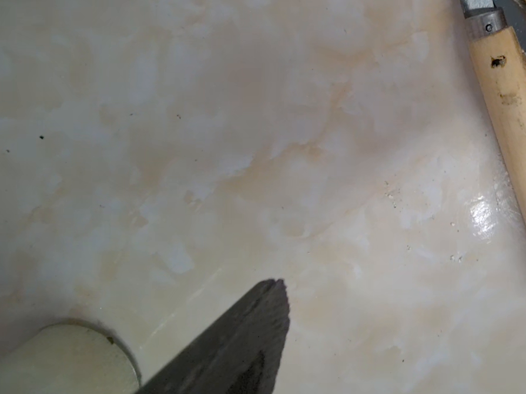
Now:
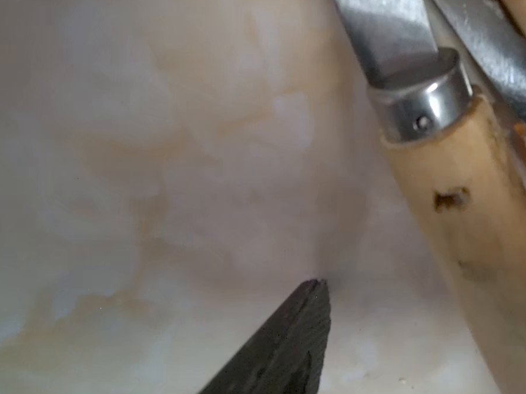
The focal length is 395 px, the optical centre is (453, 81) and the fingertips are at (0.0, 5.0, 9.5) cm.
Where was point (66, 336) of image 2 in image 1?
[271, 171]
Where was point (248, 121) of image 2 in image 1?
[399, 45]
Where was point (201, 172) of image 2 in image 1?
[370, 70]
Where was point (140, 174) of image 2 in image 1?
[341, 70]
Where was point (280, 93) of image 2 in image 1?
[416, 31]
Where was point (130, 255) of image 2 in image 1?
[322, 118]
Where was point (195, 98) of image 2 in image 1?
[377, 31]
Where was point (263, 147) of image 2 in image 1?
[403, 58]
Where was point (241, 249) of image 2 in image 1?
[378, 119]
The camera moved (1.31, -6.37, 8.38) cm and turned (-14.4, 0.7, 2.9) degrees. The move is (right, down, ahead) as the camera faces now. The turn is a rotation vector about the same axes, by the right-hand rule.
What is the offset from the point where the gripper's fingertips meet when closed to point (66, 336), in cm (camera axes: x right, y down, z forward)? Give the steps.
Match in image 1: (271, 171)
Lens distortion: small
Without the rotation = (271, 171) rotated by (14.4, -0.7, -2.9) degrees = (272, 79)
Shift in y = 79 - 336 = -257 px
Pixels from centre = 79 - 81 = -2 px
Depth = (focal length * move down - pixels from centre * move ahead) / shift = (395 * (-6.37) - (-2) * 8.38) / (-257) = (-2516.15 - (-16.76)) / (-257) = -2499.39 / (-257) = 9.7 cm
Right of the camera: about -9.6 cm
Down from the camera: about 5.9 cm
From the fingertips = (right, down, depth) - fingertips = (-9.6, 5.9, 9.7) - (0.0, 5.0, 9.5) = (-9.6, 0.9, 0.2) cm
If I closed now, would that point be between the fingertips? no
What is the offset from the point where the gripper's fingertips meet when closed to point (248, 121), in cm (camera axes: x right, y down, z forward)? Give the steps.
Match in image 1: (399, 45)
Lens distortion: small
Without the rotation = (399, 45) rotated by (14.4, -0.7, -2.9) degrees = (386, -57)
Shift in y = -57 - 121 = -178 px
Pixels from centre = -57 - 81 = -138 px
Depth = (focal length * move down - pixels from centre * move ahead) / shift = (395 * (-6.37) - (-138) * 8.38) / (-178) = (-2516.15 - (-1156.44)) / (-178) = -1359.71 / (-178) = 7.6 cm
Right of the camera = (x - centre x) * depth / focal length = (248 - 453) * 7.6 / 395 = -3.9 cm
Down from the camera = (y - centre y) * depth / focal length = (121 - 81) * 7.6 / 395 = 0.8 cm
From the fingertips = (right, down, depth) - fingertips = (-3.9, 0.8, 7.6) - (0.0, 5.0, 9.5) = (-3.9, -4.2, -1.9) cm
If I closed now, would that point be between the fingertips? no
